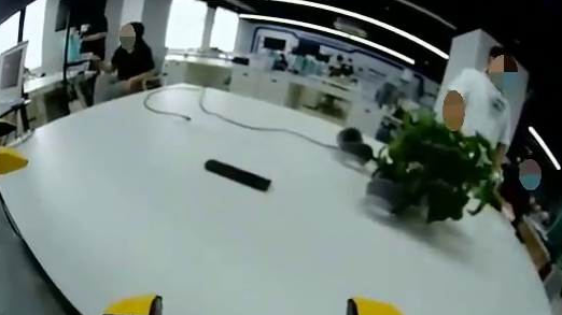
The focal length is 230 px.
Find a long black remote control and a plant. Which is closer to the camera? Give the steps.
Long black remote control: at (240, 175), depth ≈ 49.5 cm
Plant: at (440, 167), depth ≈ 38.6 cm
Compare the depths: 38.6 < 49.5
Closer: plant
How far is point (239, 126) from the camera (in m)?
0.759
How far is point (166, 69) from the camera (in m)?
2.779
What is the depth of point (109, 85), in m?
1.583
